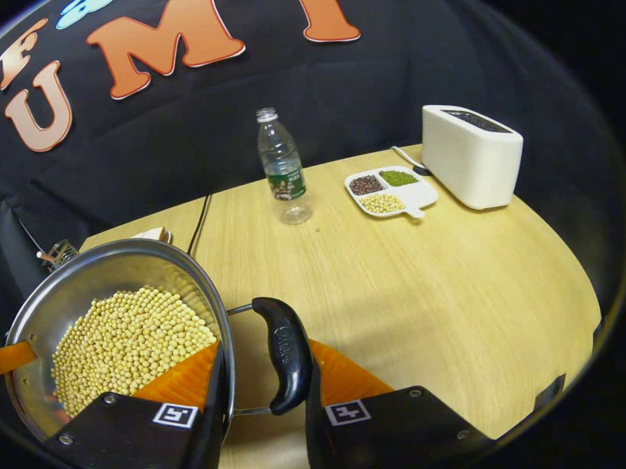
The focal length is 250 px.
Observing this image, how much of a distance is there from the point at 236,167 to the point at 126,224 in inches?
14.72

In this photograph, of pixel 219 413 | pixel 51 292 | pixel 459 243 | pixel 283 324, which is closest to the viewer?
pixel 219 413

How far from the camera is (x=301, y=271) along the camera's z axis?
35.6 cm

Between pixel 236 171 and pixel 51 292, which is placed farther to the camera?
pixel 236 171

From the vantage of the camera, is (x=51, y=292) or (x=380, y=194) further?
(x=380, y=194)

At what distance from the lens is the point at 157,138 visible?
1.611ft

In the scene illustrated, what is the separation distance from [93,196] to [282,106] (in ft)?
2.10

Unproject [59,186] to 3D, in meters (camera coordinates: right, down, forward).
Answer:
(-0.773, -0.181, 0.448)

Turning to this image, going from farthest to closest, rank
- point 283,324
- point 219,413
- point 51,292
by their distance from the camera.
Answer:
1. point 51,292
2. point 283,324
3. point 219,413

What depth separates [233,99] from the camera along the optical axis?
490 millimetres

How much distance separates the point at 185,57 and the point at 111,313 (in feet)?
1.96

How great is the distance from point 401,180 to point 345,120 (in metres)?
0.28

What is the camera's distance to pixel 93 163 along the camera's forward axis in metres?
0.46

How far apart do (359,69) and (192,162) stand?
53.7 centimetres

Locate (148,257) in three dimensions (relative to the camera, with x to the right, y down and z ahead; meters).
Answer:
(-0.134, 0.022, 0.171)

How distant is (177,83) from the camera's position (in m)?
0.41

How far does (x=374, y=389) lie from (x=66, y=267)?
28.5cm

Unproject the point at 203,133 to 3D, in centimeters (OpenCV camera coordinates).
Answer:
(-26.1, -29.3, 52.8)

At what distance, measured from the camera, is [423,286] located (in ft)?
0.98

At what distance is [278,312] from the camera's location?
0.12 metres

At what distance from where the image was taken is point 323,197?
50.2cm

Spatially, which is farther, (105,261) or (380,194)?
(380,194)

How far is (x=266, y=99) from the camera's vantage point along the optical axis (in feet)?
1.70
